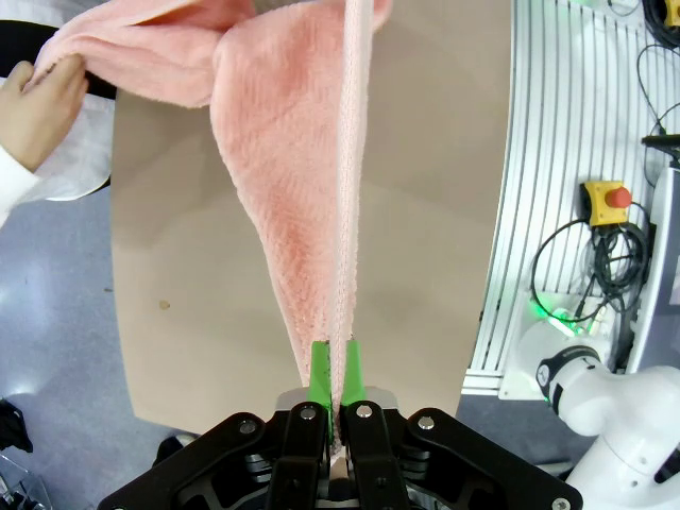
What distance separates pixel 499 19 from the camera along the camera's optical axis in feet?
1.47

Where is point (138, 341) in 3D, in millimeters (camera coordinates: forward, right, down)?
(601, -349, 141)

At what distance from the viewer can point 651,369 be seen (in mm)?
387

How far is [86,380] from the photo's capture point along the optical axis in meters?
1.69

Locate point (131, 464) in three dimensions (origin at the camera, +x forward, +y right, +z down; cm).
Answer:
(182.7, -123.2, 120.9)

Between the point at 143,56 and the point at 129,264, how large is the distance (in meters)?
0.35

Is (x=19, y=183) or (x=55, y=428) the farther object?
(x=55, y=428)

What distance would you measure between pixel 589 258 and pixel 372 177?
489 mm

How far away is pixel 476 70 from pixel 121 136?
0.54 m

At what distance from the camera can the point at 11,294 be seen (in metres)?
1.61

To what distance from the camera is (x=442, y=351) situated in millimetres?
576

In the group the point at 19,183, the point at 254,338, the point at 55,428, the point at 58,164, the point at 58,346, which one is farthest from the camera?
the point at 55,428

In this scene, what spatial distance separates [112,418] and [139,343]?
1.62m

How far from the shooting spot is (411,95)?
0.49 metres

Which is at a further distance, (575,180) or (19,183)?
(575,180)

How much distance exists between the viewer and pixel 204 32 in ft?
1.10

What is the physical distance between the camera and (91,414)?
175.2cm

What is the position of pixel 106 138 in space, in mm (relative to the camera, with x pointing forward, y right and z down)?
(512, -368, -194)

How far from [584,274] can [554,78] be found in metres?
0.39

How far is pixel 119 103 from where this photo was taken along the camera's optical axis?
0.51m

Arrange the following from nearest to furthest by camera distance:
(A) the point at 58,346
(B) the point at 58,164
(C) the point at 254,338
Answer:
1. (B) the point at 58,164
2. (C) the point at 254,338
3. (A) the point at 58,346

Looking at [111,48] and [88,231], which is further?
[88,231]

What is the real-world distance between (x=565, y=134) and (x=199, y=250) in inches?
26.50
